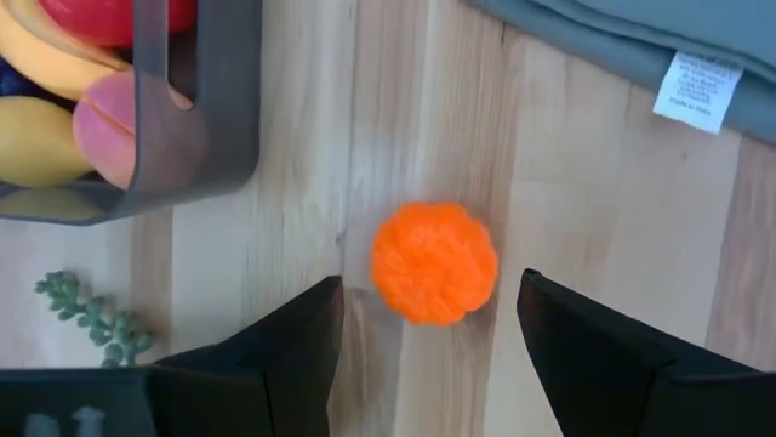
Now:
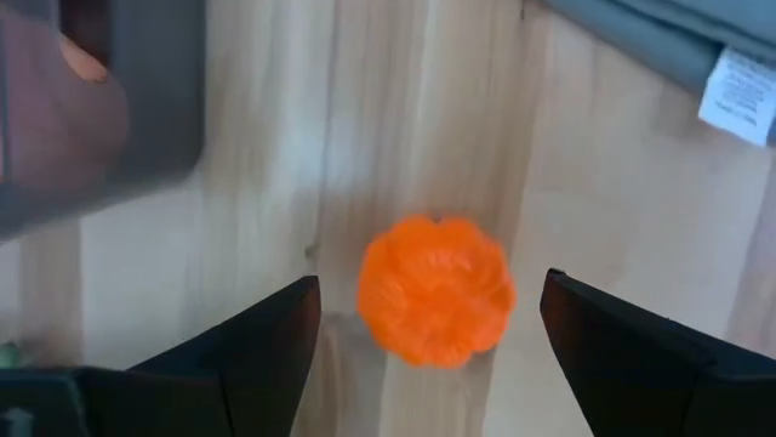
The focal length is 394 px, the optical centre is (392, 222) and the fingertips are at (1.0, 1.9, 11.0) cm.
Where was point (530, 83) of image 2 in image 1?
[512, 93]
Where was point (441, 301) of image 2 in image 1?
[432, 266]
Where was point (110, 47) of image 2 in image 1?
[197, 89]
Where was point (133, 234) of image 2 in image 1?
[208, 229]
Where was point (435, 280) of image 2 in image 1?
[427, 249]
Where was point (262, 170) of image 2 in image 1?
[302, 176]
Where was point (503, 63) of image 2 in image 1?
[489, 79]
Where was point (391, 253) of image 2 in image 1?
[394, 230]
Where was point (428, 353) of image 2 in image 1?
[425, 312]
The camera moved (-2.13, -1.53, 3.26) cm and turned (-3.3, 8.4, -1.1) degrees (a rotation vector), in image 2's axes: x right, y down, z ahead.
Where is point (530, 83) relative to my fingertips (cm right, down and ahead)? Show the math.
Same point in image 1: (512, 93)
Lens distortion: small
Without the rotation = (512, 93) rotated by (3.3, -8.4, 1.1) degrees = (456, 74)
Parallax in x = 456 - 530 = -74 px
Pixels from centre = 456 - 392 = 64 px
Depth = (focal length * move right - pixels from centre * move ahead) / parallax = (394 * (-2.13) - 64 * 3.26) / (-74) = (-839.22 - 208.64) / (-74) = -1047.86 / (-74) = 14.2 cm
Right of the camera = (x - centre x) * depth / focal length = (530 - 392) * 14.2 / 394 = 5.0 cm
Down from the camera = (y - centre y) * depth / focal length = (83 - 222) * 14.2 / 394 = -5.0 cm
Offset = (right, down, depth) - fingertips = (5.0, -5.0, 14.2) - (1.0, 1.9, 11.0) = (4.0, -6.9, 3.2) cm
Between the fingers? no
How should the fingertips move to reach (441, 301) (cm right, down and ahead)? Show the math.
Same point in image 1: (432, 266)
Lens distortion: small
Without the rotation = (432, 266) rotated by (3.3, -8.4, 1.1) degrees = (373, 243)
Parallax in x = 373 - 441 = -68 px
Pixels from centre = 373 - 392 = -19 px
Depth = (focal length * move right - pixels from centre * move ahead) / parallax = (394 * (-2.13) - (-19) * 3.26) / (-68) = (-839.22 - (-61.94)) / (-68) = -777.28 / (-68) = 11.4 cm
Right of the camera = (x - centre x) * depth / focal length = (441 - 392) * 11.4 / 394 = 1.4 cm
Down from the camera = (y - centre y) * depth / focal length = (301 - 222) * 11.4 / 394 = 2.3 cm
Offset = (right, down, depth) - fingertips = (1.4, 2.3, 11.4) - (1.0, 1.9, 11.0) = (0.4, 0.4, 0.4) cm
Between the fingers? yes
